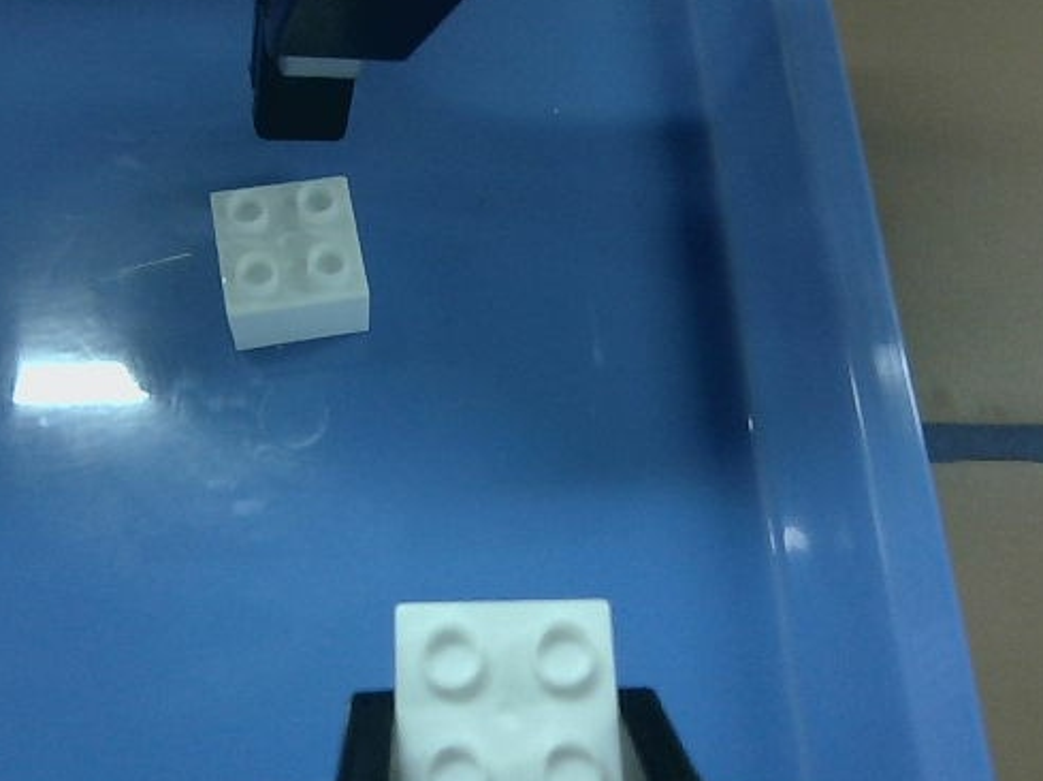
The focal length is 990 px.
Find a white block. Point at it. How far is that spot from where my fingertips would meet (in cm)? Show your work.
Where the fingertips would meet: pixel (501, 752), depth ≈ 16.0 cm
White block: pixel (506, 688), depth ≈ 14.1 cm
Forward = object depth - fingertip depth = 14.1 - 16.0 = -1.9 cm
Right of the fingertips ≈ -0.1 cm
Down from the fingertips ≈ -1.6 cm
Straight-line distance = sqrt(forward^2 + right^2 + down^2) = sqrt((-1.9)^2 + (-0.1)^2 + (-1.6)^2) = 2.5 cm
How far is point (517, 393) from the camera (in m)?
0.24
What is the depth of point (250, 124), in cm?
25.8
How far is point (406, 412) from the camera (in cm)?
23.2
